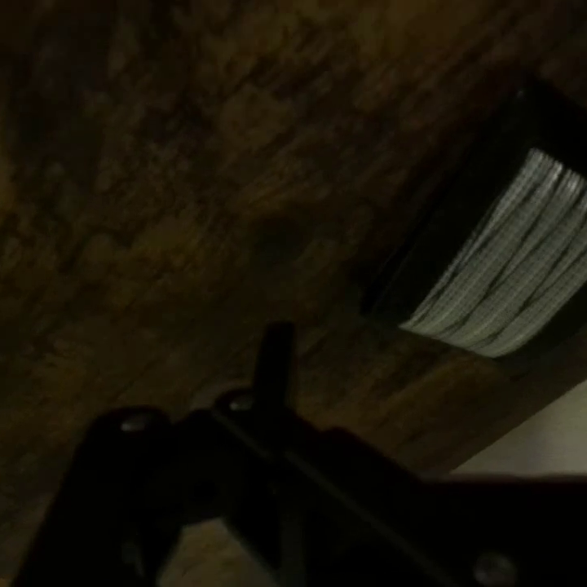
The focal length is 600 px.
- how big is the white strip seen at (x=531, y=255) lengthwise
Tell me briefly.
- That's around 8.9cm.
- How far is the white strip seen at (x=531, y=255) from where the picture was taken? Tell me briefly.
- 24.3cm, roughly.
